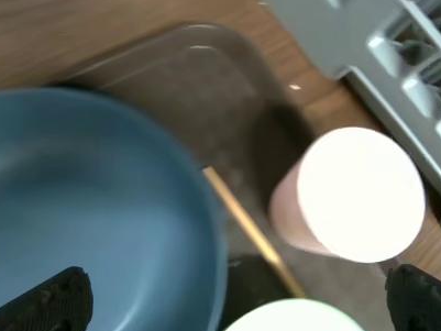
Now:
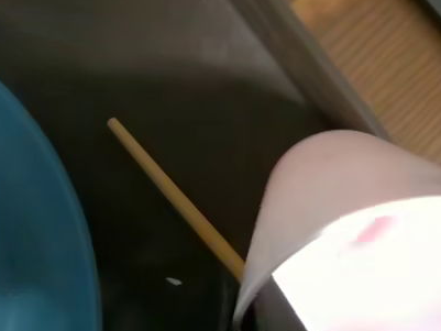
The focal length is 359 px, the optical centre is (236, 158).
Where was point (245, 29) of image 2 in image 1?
[277, 123]
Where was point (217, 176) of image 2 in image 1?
[260, 204]
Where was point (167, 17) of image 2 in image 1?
[235, 113]
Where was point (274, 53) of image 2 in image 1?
[292, 137]
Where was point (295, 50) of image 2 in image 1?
[303, 136]
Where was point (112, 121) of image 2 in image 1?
[204, 169]
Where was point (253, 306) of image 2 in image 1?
on the gripper
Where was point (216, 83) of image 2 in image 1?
[260, 151]
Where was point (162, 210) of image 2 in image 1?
[229, 221]
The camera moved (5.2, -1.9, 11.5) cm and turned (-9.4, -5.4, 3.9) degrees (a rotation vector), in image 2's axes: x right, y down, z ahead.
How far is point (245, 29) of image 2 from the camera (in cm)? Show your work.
Same point in image 1: (277, 123)
Lens distortion: small
Corrected for the turn = (277, 123) rotated by (9.4, 5.4, -3.9) degrees = (309, 57)
Disparity in x = 309 - 245 = 64 px
Pixels from centre = 309 - 236 = 73 px
Depth = (focal length * move right - pixels from centre * move ahead) / disparity = (359 * 5.2 - 73 * 11.5) / 64 = (1866.8 - 839.5) / 64 = 1027.3 / 64 = 16.1 cm
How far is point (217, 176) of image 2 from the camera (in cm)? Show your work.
Same point in image 1: (260, 204)
Lens distortion: small
Corrected for the turn = (260, 204) rotated by (9.4, 5.4, -3.9) degrees = (295, 142)
Disparity in x = 295 - 217 = 78 px
Pixels from centre = 295 - 236 = 59 px
Depth = (focal length * move right - pixels from centre * move ahead) / disparity = (359 * 5.2 - 59 * 11.5) / 78 = (1866.8 - 678.5) / 78 = 1188.3 / 78 = 15.2 cm
